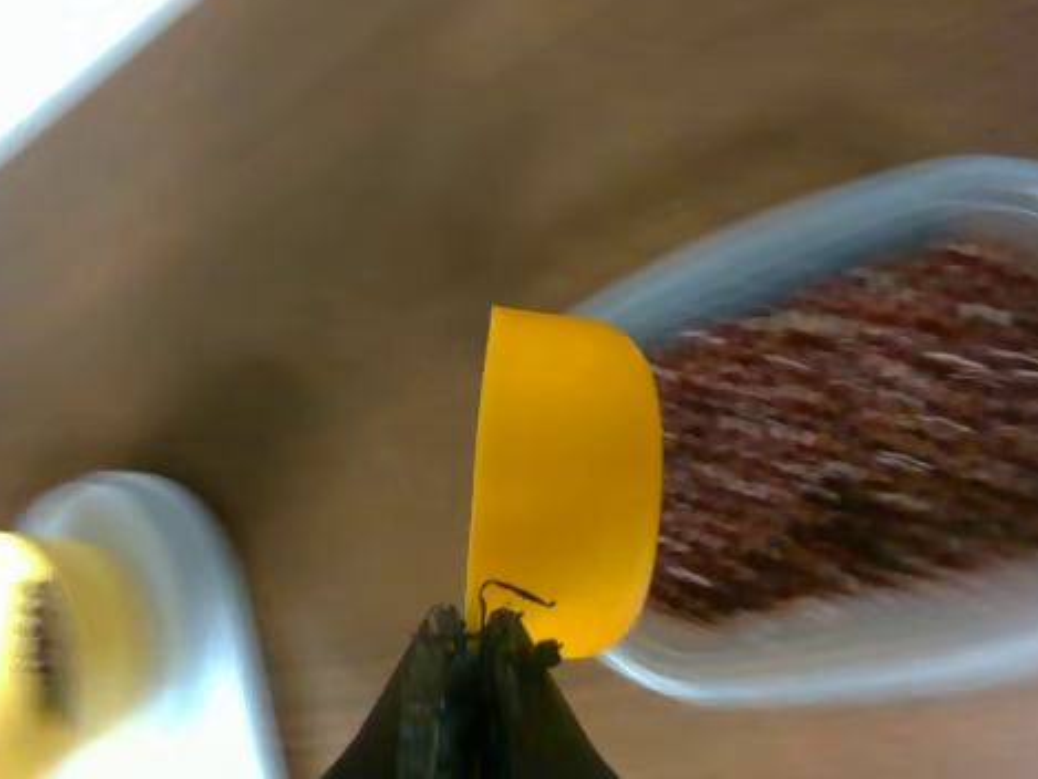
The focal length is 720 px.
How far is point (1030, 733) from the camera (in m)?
0.214
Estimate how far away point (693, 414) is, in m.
0.225
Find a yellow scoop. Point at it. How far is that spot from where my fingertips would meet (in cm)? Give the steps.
Where the fingertips would meet: at (479, 643), depth ≈ 9.5 cm
Yellow scoop: at (567, 476), depth ≈ 10.7 cm
Forward = object depth − fingertip depth = 10.7 − 9.5 = 1.2 cm
Right of the fingertips ≈ 1.3 cm
Down from the fingertips ≈ -2.0 cm
Distance = √(forward² + right² + down²) = √(1.2² + 1.3² + (-2.0)²) = 2.7 cm
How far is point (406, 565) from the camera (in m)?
0.320
